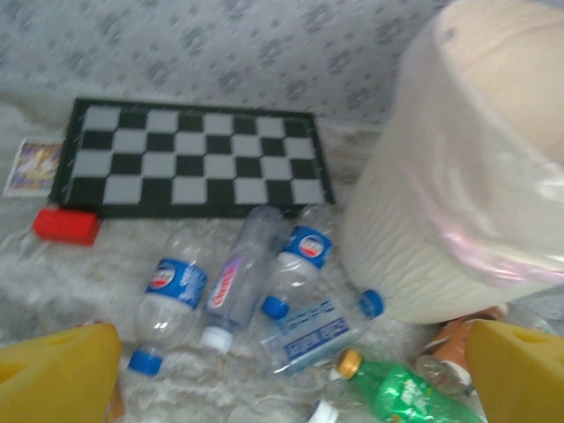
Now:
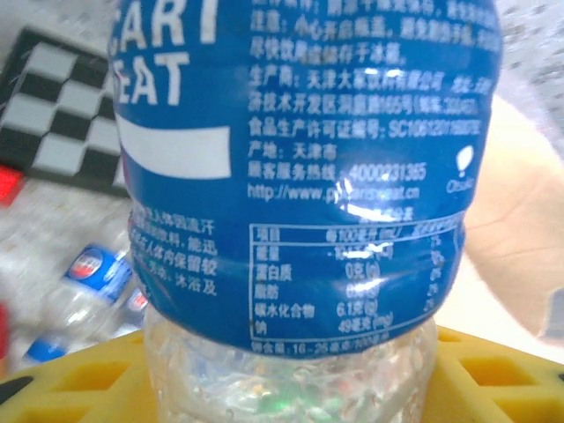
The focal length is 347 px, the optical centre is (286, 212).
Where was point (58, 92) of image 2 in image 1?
[111, 139]
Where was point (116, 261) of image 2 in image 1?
[187, 268]
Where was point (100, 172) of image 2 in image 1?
[158, 196]
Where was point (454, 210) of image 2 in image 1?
out of view
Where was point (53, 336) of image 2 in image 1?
[148, 347]
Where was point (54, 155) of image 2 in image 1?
[117, 191]
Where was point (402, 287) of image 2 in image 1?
out of view
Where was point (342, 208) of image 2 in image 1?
out of view
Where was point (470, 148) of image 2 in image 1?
out of view
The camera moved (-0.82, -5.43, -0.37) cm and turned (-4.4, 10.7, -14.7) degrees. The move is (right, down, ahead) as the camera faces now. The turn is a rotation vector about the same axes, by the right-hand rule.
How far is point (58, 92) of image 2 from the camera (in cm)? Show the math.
Same point in image 1: (111, 139)
Lens distortion: small
Without the rotation = (111, 139) rotated by (4.4, -10.7, 14.7) degrees = (48, 43)
Parallax in y = 43 - 92 = -49 px
Pixels from centre = 43 - 212 = -169 px
Depth = (focal length * move down - pixels from centre * move ahead) / parallax = (347 * (-5.43) - (-169) * (-0.37)) / (-49) = (-1884.21 - 62.53) / (-49) = -1946.74 / (-49) = 39.7 cm
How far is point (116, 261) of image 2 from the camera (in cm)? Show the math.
Same point in image 1: (187, 268)
Lens distortion: small
Without the rotation = (187, 268) rotated by (4.4, -10.7, 14.7) degrees = (105, 207)
Parallax in y = 207 - 261 = -54 px
Pixels from centre = 207 - 212 = -5 px
Depth = (focal length * move down - pixels from centre * move ahead) / parallax = (347 * (-5.43) - (-5) * (-0.37)) / (-54) = (-1884.21 - 1.85) / (-54) = -1886.06 / (-54) = 34.9 cm
